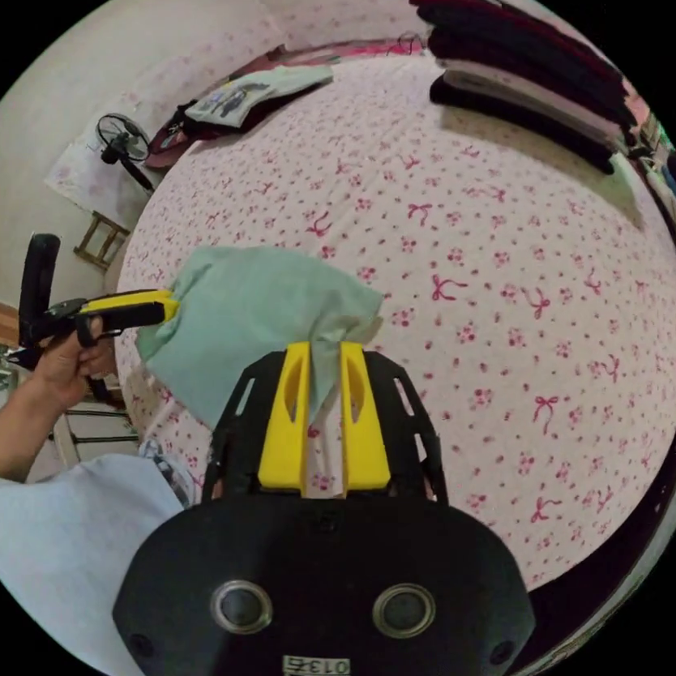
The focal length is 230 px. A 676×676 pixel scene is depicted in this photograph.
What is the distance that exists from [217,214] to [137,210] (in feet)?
5.581

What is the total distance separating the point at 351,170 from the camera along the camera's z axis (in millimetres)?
252

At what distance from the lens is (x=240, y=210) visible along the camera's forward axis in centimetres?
29.0

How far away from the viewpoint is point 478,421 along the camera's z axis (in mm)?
153

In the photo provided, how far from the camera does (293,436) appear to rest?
69 millimetres

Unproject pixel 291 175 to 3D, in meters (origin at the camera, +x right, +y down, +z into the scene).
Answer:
(-0.064, -0.238, 0.280)

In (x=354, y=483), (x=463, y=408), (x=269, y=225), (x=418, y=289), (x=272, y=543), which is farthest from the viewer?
(x=269, y=225)

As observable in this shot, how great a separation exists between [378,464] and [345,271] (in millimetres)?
184

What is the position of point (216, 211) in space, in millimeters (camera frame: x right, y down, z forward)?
(-197, -210, 309)

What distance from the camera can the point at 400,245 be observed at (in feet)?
0.682

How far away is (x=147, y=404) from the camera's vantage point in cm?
25.3

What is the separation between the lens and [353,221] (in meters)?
0.228

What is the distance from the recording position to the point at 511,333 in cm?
16.2

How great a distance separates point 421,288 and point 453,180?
156 millimetres

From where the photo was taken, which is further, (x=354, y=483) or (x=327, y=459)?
(x=327, y=459)

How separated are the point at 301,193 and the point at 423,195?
0.502 ft

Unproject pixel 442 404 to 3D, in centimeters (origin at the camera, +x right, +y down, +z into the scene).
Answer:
(8.2, 5.1, 16.4)

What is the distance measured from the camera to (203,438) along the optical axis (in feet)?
0.702

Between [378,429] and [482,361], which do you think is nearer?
[378,429]

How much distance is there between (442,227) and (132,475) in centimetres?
48.1

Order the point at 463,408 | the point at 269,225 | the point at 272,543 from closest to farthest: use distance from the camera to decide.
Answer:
the point at 272,543 → the point at 463,408 → the point at 269,225

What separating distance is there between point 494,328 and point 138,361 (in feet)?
1.557
